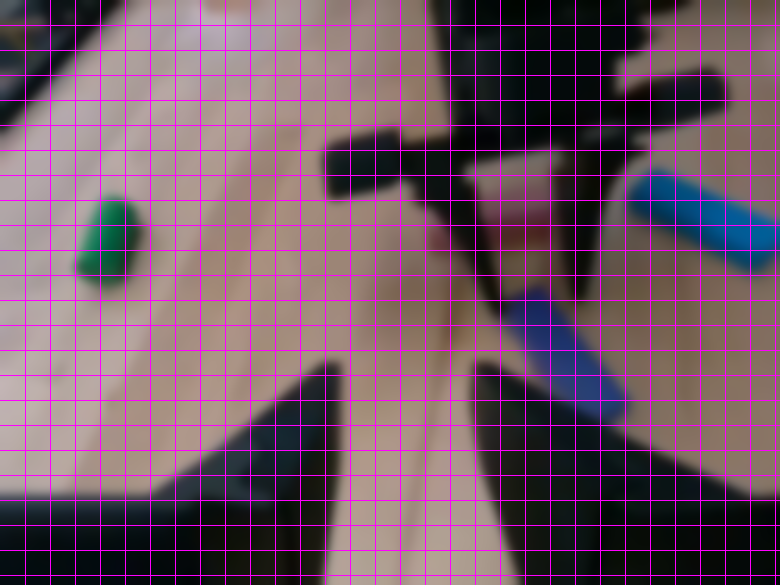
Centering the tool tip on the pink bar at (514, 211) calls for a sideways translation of 3.4 inches to the right.
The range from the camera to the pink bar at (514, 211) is 12.4 inches.
